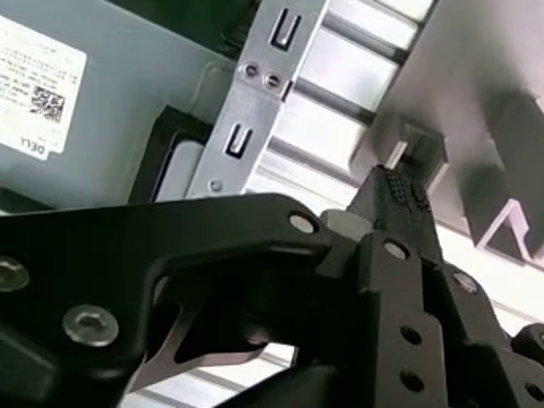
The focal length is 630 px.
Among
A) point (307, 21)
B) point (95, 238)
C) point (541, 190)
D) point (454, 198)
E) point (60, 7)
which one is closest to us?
point (95, 238)

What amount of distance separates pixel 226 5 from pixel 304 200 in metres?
0.175

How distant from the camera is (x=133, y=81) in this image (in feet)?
0.680

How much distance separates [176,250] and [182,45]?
11.8cm

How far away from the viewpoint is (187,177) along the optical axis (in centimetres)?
20.8

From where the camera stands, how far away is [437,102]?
13.87 inches

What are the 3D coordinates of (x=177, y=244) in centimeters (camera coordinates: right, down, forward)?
(-1.4, 0.6, 9.8)

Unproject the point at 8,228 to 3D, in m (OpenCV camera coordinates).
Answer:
(-0.035, 0.003, 0.087)

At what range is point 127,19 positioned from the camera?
0.199 metres

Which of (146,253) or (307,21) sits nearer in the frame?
(146,253)

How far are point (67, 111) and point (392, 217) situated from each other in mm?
124

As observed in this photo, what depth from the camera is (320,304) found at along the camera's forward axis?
0.371 feet

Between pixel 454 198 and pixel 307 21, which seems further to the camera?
pixel 454 198

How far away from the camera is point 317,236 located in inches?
4.61

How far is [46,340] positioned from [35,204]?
0.170m

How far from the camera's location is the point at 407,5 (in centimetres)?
33.6

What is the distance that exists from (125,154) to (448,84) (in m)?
0.201

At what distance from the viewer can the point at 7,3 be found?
0.202m

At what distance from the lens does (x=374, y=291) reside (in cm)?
10.1

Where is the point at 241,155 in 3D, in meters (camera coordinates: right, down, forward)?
(-0.009, -0.015, 0.200)

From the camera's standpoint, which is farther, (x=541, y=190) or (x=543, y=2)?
(x=543, y=2)

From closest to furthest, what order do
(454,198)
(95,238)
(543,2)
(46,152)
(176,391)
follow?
(95,238) < (46,152) < (543,2) < (454,198) < (176,391)
